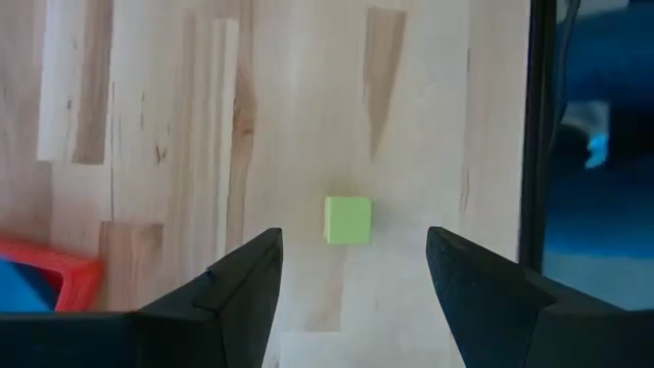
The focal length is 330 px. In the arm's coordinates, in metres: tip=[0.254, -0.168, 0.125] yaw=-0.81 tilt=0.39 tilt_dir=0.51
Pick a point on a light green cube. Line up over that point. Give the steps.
Light green cube: pixel (348, 210)
Spot straight below the gripper: (324, 218)
Offset right in the image ≈ 0.019 m
Offset up in the image ≈ 0.007 m
Image right, in the arm's axes = (cos(yaw), sin(yaw)) = (cos(-0.81), sin(-0.81)) = (0.689, -0.724)
Image up, in the arm's axes = (-sin(yaw), cos(yaw)) = (0.724, 0.689)
Move = offset right × image right + offset up × image up = 0.019 × (0.689, -0.724) + 0.007 × (0.724, 0.689) = (0.018, -0.009) m
Goal = tip + move = (0.254, -0.168) + (0.018, -0.009) = (0.272, -0.177) m
Distance to move = √(0.018² + (-0.009)²) = 0.02012 m
Lined up before moving (within 0.02 m)? 0.02012 ≥ 0.02, so no
